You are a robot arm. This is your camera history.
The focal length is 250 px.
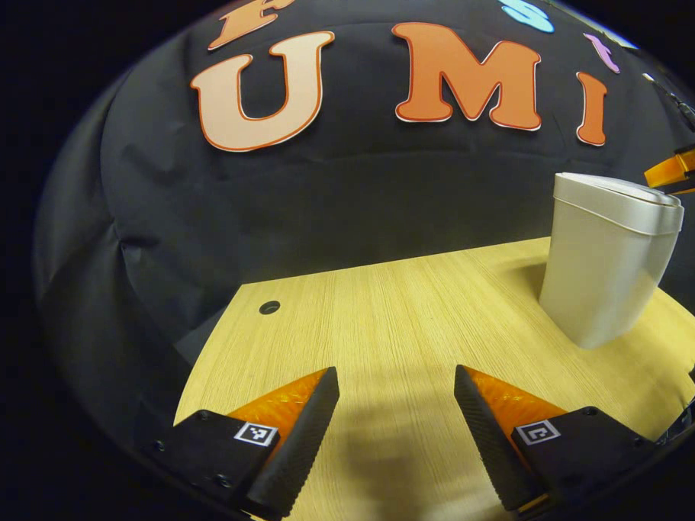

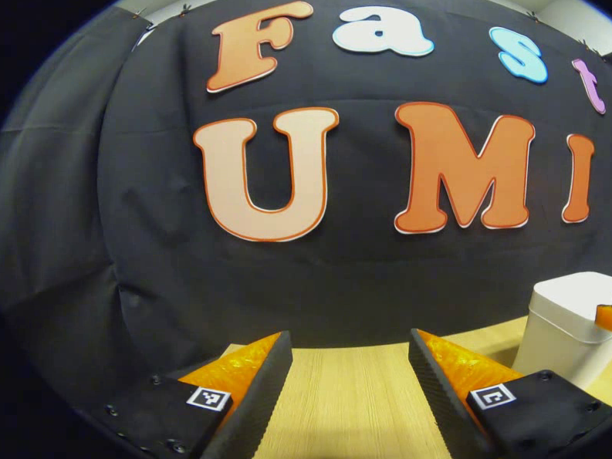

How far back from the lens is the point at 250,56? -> 434 millimeters.
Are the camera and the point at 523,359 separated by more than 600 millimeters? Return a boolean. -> False
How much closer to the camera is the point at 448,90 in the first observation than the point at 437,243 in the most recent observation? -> 132 millimeters.
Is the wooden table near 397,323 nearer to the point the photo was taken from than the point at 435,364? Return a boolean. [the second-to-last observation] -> False
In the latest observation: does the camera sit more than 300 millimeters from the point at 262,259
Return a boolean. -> True
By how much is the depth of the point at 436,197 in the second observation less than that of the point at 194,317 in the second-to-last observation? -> 130 millimeters.
